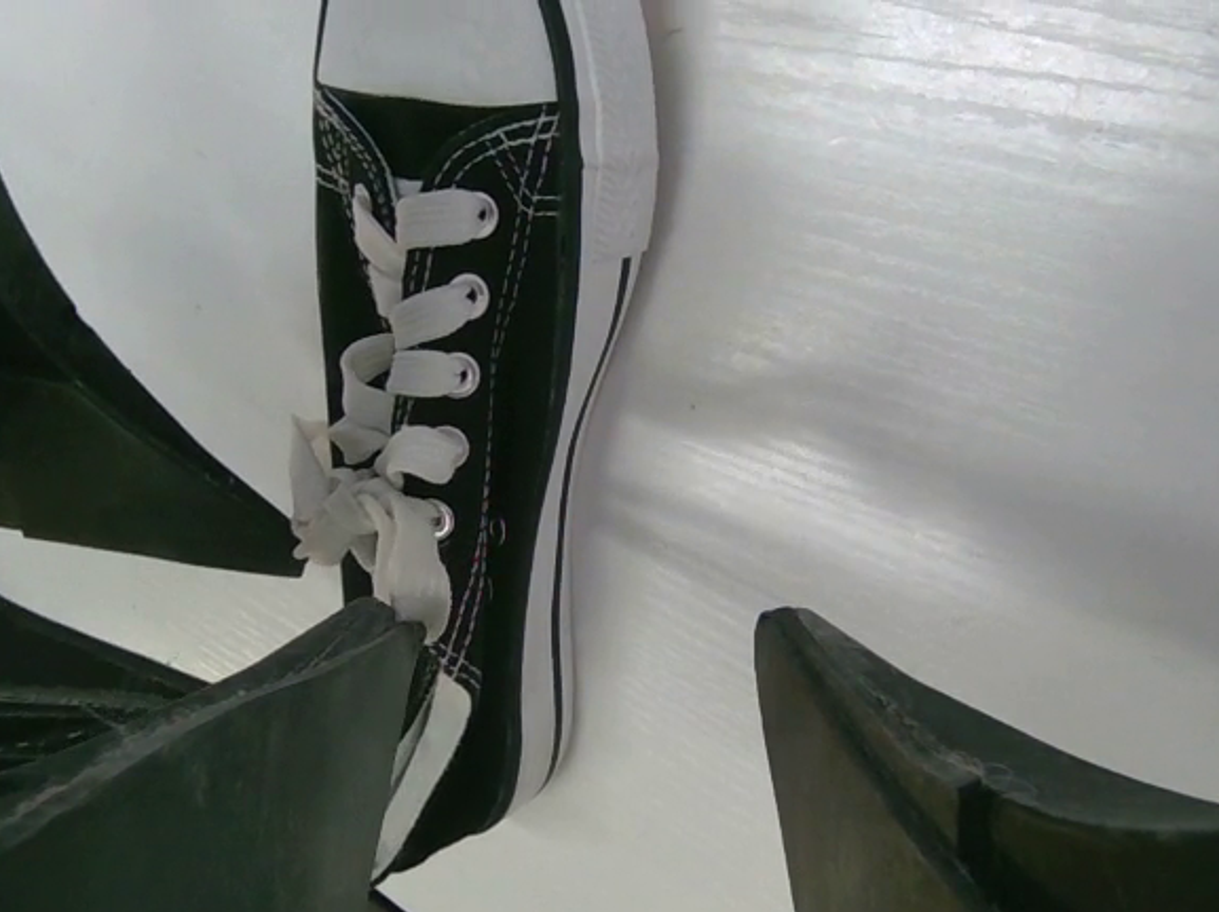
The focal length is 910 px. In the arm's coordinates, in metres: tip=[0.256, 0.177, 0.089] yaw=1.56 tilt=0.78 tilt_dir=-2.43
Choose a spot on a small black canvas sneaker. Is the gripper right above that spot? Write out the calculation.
Small black canvas sneaker: at (486, 131)
Where the gripper would land: (769, 493)
Offset right in the picture ≈ -0.046 m
Offset up in the picture ≈ 0.078 m
Picture right, in the arm's axes = (cos(yaw), sin(yaw)) = (cos(1.56), sin(1.56)) = (0.011, 1.000)
Picture up, in the arm's axes = (-sin(yaw), cos(yaw)) = (-1.000, 0.011)
Move = offset right × picture right + offset up × picture up = -0.046 × (0.011, 1.000) + 0.078 × (-1.000, 0.011) = (-0.079, -0.045) m
New position = tip + move = (0.256, 0.177) + (-0.079, -0.045) = (0.177, 0.132) m
Distance to move = √((-0.079)² + (-0.045)²) = 0.091 m
Lined up (within 0.02 m)? 0.091 ≥ 0.02, so no
